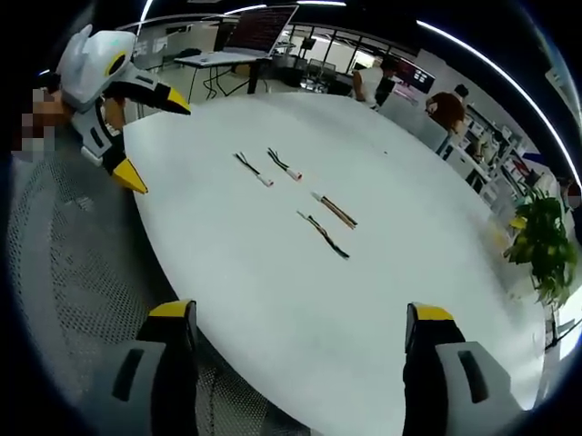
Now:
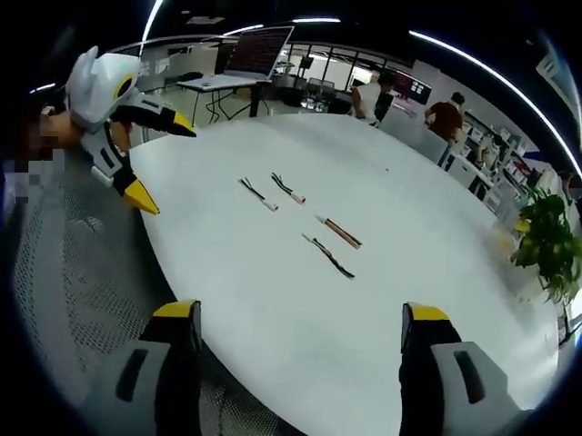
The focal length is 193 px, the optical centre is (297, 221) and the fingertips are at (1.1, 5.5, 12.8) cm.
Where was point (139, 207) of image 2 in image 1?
[128, 187]
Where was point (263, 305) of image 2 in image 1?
[256, 285]
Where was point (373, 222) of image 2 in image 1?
[370, 203]
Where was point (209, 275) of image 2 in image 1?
[202, 253]
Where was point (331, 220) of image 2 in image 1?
[327, 198]
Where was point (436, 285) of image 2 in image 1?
[432, 274]
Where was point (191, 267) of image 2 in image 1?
[183, 245]
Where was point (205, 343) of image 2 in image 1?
[199, 331]
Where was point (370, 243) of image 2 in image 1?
[367, 225]
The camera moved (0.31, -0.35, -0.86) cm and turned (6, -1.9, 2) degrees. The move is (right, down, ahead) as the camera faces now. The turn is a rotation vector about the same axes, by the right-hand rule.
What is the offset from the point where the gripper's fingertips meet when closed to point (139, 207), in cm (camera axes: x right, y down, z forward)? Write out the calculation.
Same point in image 1: (128, 187)
Lens distortion: too large to triangulate
Depth by eye ≈ 15.5 cm
Right of the camera ≈ -17.0 cm
Down from the camera ≈ -1.5 cm
Offset = (right, down, depth) − fingertips = (-17.0, -1.5, 15.5) − (1.1, 5.5, 12.8) = (-18.1, -7.0, 2.7) cm
Between the fingers? no
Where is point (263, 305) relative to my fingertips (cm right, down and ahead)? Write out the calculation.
Same point in image 1: (256, 285)
Lens distortion: small
Corrected for the turn = (256, 285) rotated by (-6, 1.9, -2) degrees = (264, 309)
Disparity in y = 309 − 305 = 4 px, too small to triangulate
Depth by eye ≈ 18.8 cm
Right of the camera ≈ -3.6 cm
Down from the camera ≈ 8.9 cm
Offset = (right, down, depth) − fingertips = (-3.6, 8.9, 18.8) − (1.1, 5.5, 12.8) = (-4.7, 3.4, 6.0) cm
Between the fingers? no
